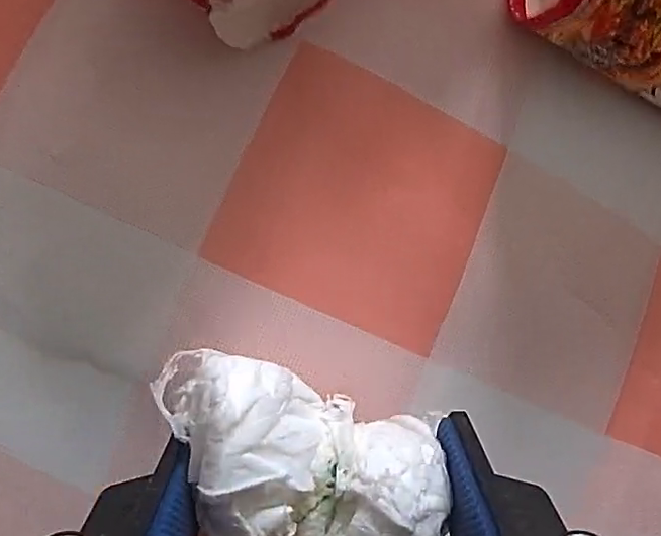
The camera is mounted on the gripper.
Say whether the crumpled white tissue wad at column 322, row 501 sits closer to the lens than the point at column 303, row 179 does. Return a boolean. True
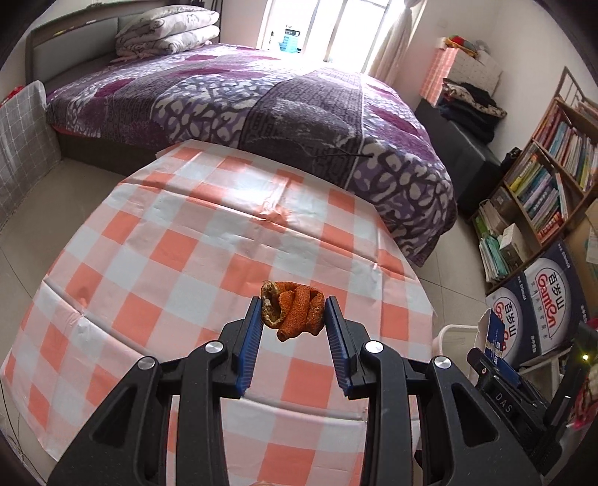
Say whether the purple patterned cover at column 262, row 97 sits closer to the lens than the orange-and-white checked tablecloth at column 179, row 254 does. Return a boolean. False
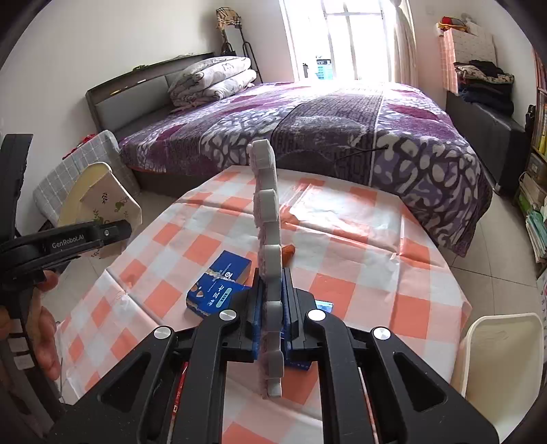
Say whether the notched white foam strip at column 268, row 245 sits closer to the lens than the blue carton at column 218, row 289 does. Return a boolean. True
